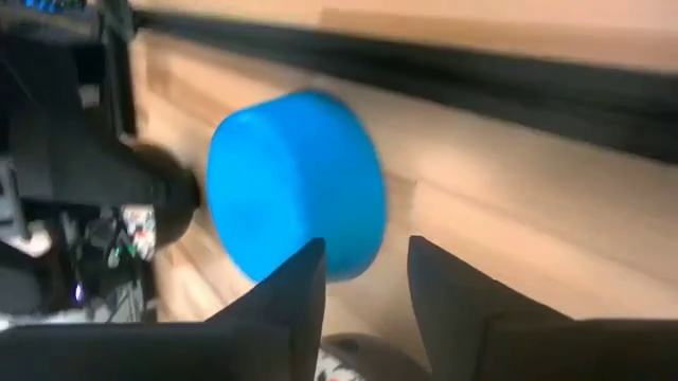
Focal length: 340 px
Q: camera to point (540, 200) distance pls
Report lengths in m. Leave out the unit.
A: 0.12
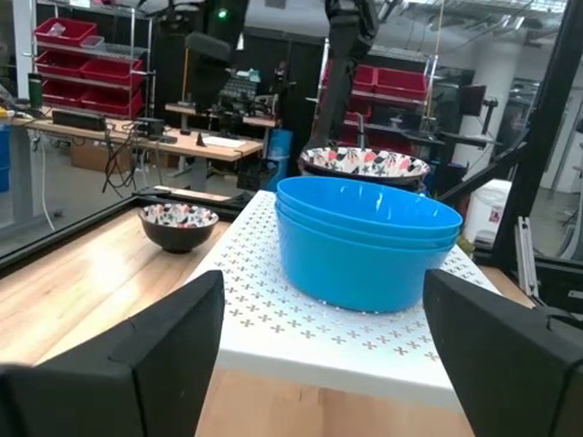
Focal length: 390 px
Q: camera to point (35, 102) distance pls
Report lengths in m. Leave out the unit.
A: 2.46
